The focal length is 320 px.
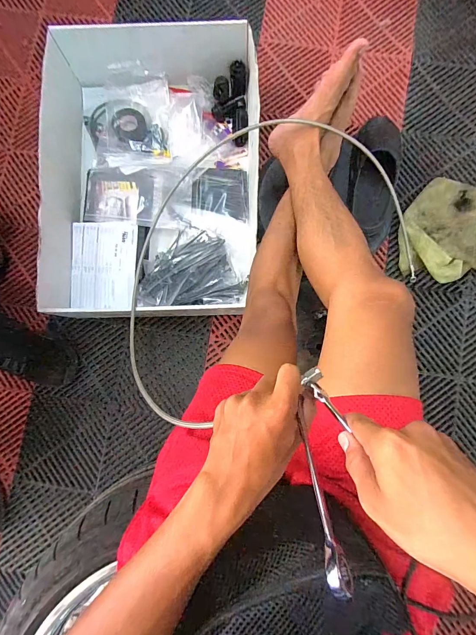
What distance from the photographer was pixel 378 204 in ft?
2.466

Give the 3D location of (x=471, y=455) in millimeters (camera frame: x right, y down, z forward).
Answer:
(535, 317, 745)

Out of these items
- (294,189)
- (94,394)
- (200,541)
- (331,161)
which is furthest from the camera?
(94,394)

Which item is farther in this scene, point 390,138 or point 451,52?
point 451,52

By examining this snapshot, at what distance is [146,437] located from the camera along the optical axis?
2.516ft

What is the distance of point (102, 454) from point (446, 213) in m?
1.007

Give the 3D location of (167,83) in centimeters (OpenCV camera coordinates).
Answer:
(-17.5, -58.4, 80.8)

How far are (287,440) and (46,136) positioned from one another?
0.785m

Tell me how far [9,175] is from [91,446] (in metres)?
0.717

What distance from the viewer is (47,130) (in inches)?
27.21

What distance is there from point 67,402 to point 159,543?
0.615 m

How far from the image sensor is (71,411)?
767 mm

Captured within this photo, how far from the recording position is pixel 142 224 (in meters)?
0.778

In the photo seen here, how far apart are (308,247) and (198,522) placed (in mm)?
430

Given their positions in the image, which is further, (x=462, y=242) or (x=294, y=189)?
(x=462, y=242)

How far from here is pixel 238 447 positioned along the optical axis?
25.8cm

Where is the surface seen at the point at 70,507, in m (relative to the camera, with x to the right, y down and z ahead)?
(-0.392, 0.445, 0.755)

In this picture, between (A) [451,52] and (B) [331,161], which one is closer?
(B) [331,161]

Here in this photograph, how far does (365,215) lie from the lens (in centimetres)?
76.3

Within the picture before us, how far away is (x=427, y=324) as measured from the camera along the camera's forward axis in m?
0.777

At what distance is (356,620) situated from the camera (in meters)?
0.304

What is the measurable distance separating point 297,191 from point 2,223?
714 millimetres

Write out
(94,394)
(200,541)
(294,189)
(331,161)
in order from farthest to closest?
(94,394), (331,161), (294,189), (200,541)
